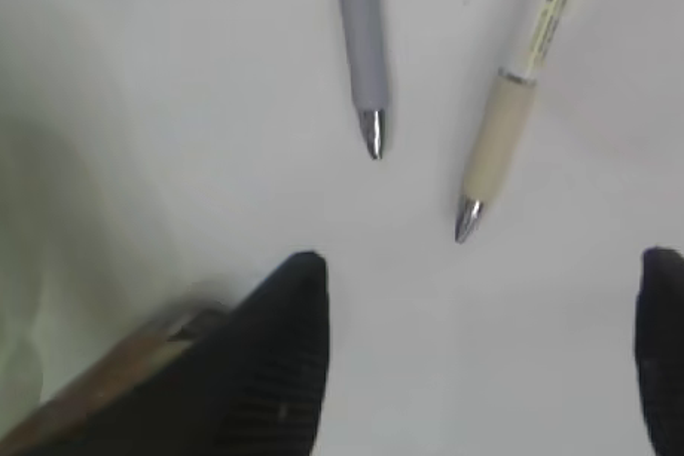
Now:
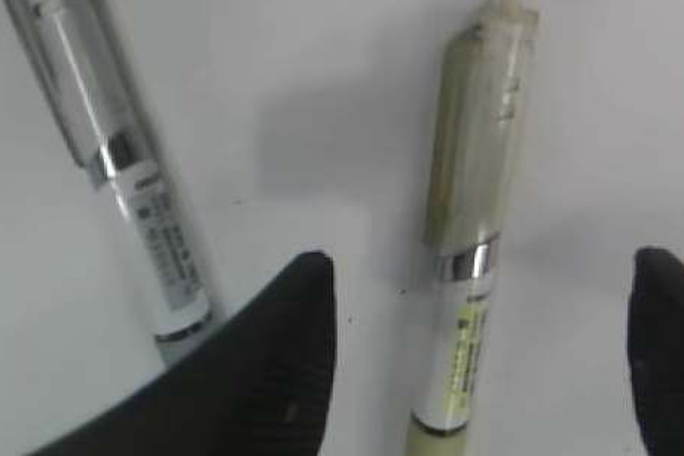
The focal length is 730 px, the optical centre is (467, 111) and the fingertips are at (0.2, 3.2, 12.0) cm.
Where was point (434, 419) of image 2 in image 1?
[516, 68]
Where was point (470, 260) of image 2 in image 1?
out of view
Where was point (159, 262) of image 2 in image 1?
out of view
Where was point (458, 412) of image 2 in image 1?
[534, 67]
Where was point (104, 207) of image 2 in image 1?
out of view
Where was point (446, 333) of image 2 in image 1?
[537, 3]
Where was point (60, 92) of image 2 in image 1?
out of view
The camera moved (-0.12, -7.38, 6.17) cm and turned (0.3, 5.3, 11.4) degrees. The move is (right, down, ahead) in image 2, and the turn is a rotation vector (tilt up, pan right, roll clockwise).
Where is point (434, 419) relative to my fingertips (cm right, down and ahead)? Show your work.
Same point in image 1: (516, 68)
Lens distortion: small
Corrected for the turn = (516, 68) rotated by (-0.3, -5.3, -11.4) degrees = (440, 70)
Disparity in y = 70 - 419 = -349 px
Pixels from centre = 70 - 111 = -41 px
Depth = (focal length * move down - pixels from centre * move ahead) / disparity = (730 * (-7.38) - (-41) * 6.17) / (-349) = (-5387.4 - (-252.97)) / (-349) = -5134.43 / (-349) = 14.7 cm
Right of the camera = (x - centre x) * depth / focal length = (434 - 467) * 14.7 / 730 = -0.7 cm
Down from the camera = (y - centre y) * depth / focal length = (419 - 111) * 14.7 / 730 = 6.2 cm
Offset = (right, down, depth) - fingertips = (-0.7, 6.2, 14.7) - (0.2, 3.2, 12.0) = (-0.9, 3.0, 2.7) cm
Between the fingers? no
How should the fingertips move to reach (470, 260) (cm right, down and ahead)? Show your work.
Same point in image 1: out of view, so can't triangulate
Estimated depth: about 14.0 cm
Right of the camera = (x - centre x) * depth / focal length = (470 - 467) * 14.0 / 730 = 0.1 cm
Down from the camera = (y - centre y) * depth / focal length = (260 - 111) * 14.0 / 730 = 2.9 cm
Offset = (right, down, depth) - fingertips = (0.1, 2.9, 14.0) - (0.2, 3.2, 12.0) = (-0.1, -0.3, 2.0) cm
Between the fingers? no
